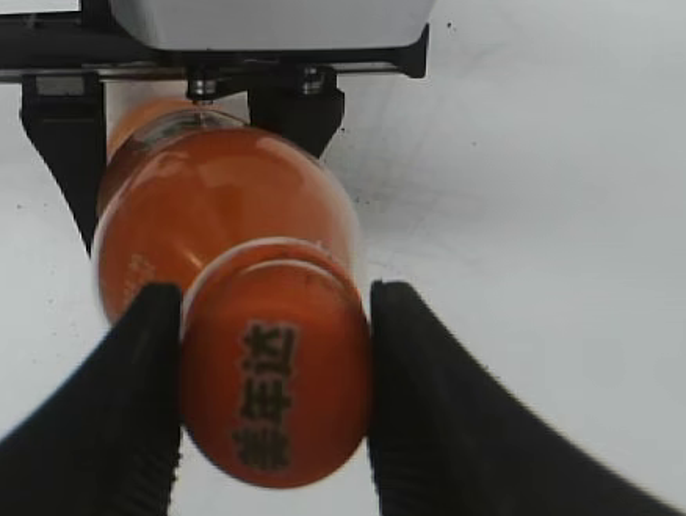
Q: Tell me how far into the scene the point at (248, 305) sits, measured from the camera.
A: 10.6 cm.
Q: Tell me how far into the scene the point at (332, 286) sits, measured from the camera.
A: 11.2 cm.
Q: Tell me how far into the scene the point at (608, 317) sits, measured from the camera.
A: 41.2 cm.
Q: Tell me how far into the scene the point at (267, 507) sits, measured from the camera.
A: 38.0 cm.
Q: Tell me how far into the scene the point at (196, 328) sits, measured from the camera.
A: 10.8 cm.
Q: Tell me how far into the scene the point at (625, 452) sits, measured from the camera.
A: 43.3 cm.
